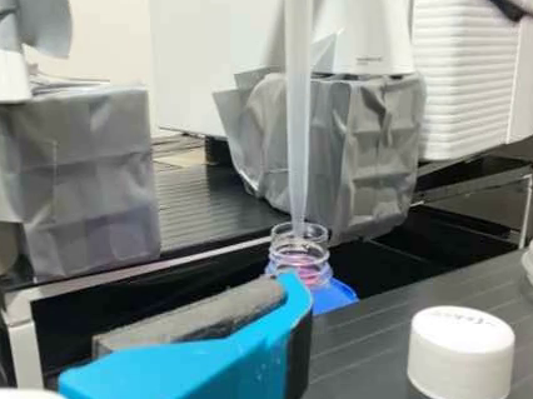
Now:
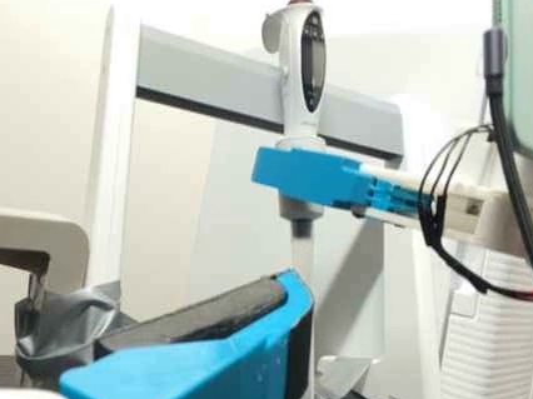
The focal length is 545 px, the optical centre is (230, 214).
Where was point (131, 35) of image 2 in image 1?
out of view
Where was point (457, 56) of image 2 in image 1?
out of view
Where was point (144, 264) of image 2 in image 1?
[116, 44]
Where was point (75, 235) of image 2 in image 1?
out of view
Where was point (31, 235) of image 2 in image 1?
out of view
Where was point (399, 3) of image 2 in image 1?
out of view
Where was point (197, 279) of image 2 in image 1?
[160, 27]
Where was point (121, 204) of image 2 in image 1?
out of view
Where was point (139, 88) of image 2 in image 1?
out of view
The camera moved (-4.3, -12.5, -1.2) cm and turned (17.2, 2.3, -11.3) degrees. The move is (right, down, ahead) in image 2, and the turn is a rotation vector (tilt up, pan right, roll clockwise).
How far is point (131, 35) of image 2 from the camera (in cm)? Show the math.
Same point in image 1: out of view, so can't triangulate
Depth by eye ≈ 38.4 cm
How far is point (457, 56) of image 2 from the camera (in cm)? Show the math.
Same point in image 1: out of view, so can't triangulate
Depth by eye ≈ 51.9 cm
